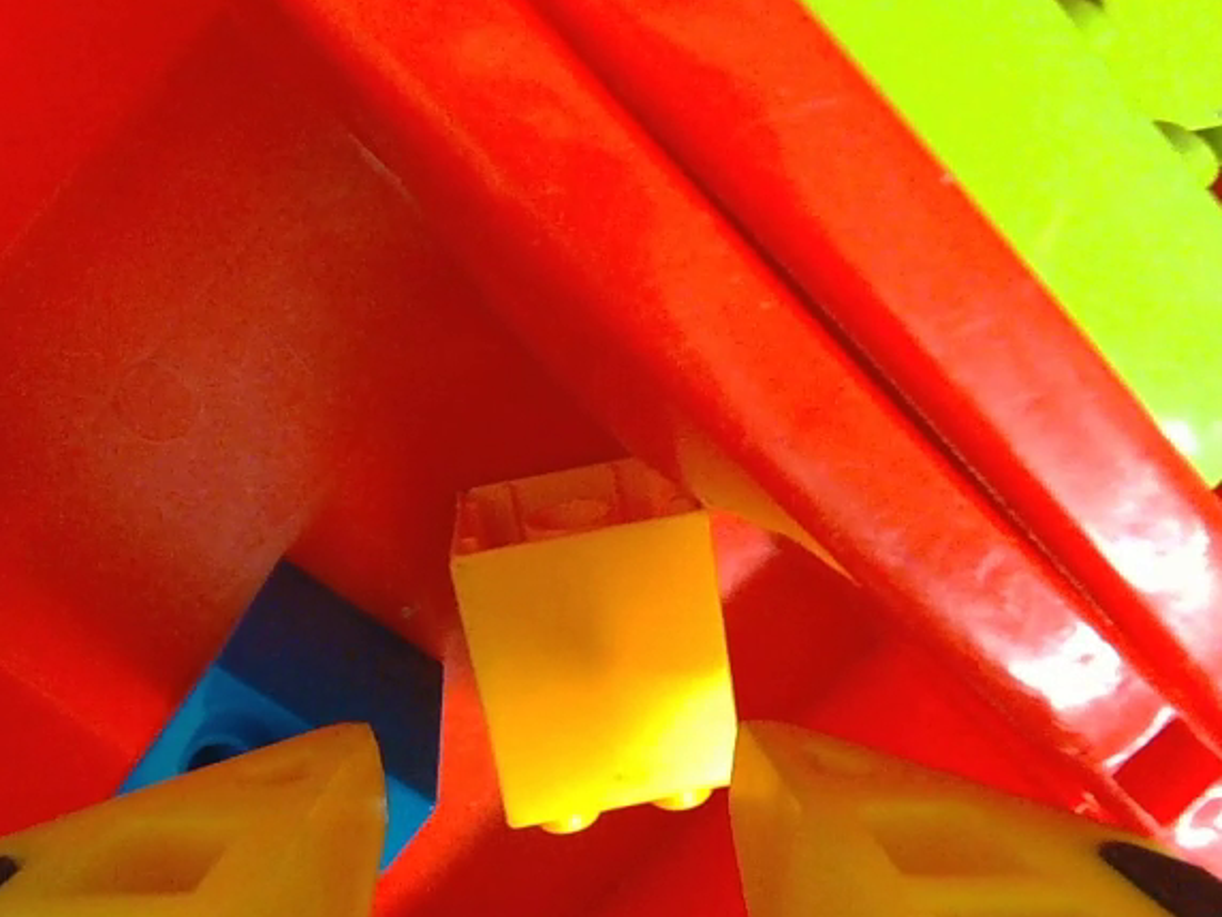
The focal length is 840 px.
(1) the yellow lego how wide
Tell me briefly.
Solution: I'd put it at 0.033 m.
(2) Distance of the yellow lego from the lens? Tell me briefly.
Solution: Approximately 0.109 m.
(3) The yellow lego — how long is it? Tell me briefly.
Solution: Probably 0.047 m.
